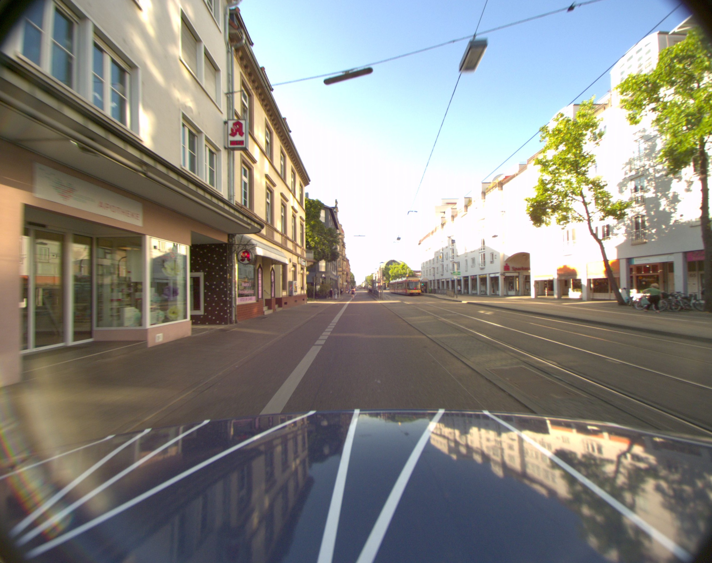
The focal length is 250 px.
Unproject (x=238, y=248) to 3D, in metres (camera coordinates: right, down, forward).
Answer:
(-4.76, -1.43, 10.00)

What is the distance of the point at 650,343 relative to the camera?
7.44m

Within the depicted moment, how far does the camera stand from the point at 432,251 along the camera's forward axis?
69770mm

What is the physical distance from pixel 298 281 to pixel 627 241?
2581 centimetres

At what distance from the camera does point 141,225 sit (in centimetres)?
588

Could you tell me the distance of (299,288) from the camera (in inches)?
838

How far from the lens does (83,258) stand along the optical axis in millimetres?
5856

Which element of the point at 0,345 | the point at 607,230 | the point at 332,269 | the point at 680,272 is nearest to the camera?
the point at 0,345

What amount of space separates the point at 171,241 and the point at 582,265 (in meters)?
30.5

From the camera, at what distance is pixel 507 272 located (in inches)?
1421

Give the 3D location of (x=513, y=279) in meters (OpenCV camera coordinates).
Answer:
(25.17, -0.76, 40.35)

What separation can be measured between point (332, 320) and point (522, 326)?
8.68 metres

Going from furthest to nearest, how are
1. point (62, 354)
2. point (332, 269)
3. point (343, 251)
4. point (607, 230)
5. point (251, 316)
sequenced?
point (343, 251) → point (332, 269) → point (607, 230) → point (251, 316) → point (62, 354)

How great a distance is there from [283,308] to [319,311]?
8.15 ft

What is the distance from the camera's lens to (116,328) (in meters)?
6.38

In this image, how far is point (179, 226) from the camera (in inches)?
281

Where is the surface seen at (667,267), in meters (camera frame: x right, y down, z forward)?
(23.80, -1.25, 19.21)

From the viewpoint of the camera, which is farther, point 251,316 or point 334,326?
point 251,316

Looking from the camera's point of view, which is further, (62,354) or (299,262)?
(299,262)

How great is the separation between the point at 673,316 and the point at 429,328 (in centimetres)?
1470

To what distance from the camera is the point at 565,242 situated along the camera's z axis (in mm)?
24460

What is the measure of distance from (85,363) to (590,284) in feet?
121

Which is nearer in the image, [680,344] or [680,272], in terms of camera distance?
[680,344]
